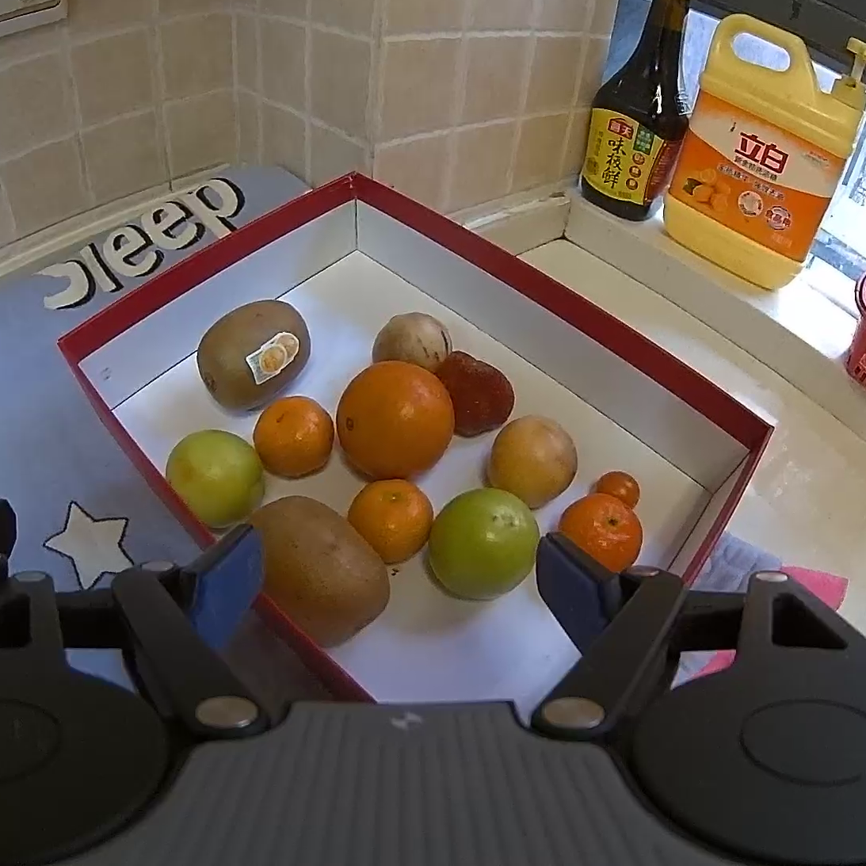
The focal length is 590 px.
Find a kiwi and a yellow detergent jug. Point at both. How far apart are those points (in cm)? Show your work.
Kiwi: at (320, 568), depth ~ 22.0 cm
Yellow detergent jug: at (764, 152), depth ~ 39.3 cm
Offset in the image plane ~ 42.7 cm
Depth offset = 39.3 - 22.0 = 17.3 cm
Distance = sqrt(offset in the image plane**2 + depth offset**2) = sqrt(42.7**2 + 17.3**2) = 46.1 cm
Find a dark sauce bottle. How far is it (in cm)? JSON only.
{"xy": [638, 98], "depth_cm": 45.3}
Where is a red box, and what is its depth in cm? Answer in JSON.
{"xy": [567, 295], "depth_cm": 31.0}
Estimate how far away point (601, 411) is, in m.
0.339
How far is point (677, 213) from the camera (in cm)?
48.6
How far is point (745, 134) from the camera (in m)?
0.396
